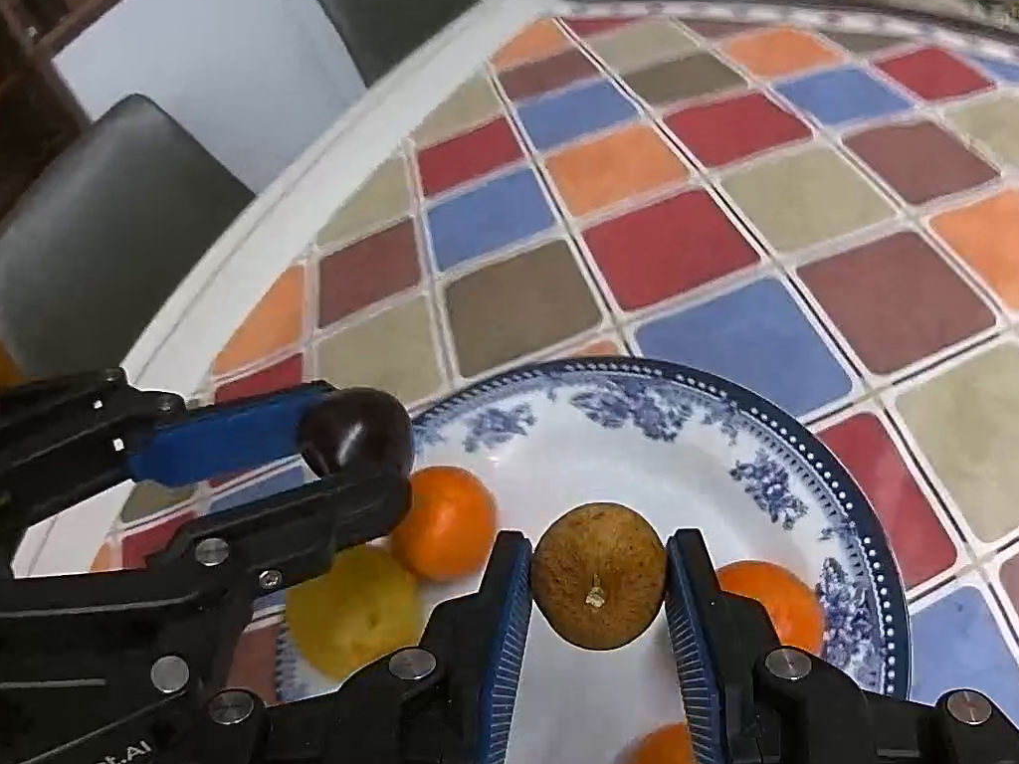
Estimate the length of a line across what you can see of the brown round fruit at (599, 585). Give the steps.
Physical span ≈ 2.9 cm
Edge pixels: (599, 502), (599, 651)
Span in the image = 651 - 502 = 149 px
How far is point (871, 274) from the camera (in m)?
0.248
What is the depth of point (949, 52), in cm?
33.9
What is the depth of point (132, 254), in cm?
59.6
